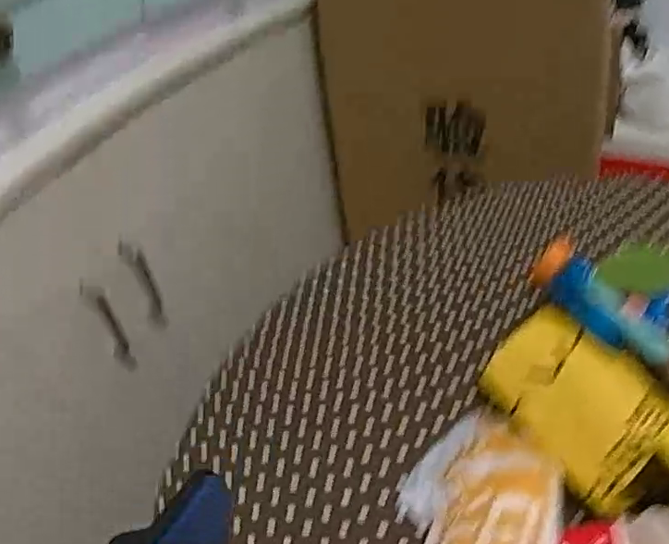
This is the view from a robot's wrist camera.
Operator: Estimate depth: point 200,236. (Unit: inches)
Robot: 29.1 in
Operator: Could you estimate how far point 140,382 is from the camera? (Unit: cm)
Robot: 66.3 cm
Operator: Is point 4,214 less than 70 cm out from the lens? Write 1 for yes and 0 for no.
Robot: 1
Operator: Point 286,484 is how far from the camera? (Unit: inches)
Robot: 10.4 in
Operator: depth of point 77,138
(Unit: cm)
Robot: 53.4 cm
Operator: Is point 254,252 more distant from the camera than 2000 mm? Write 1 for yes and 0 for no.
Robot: 0
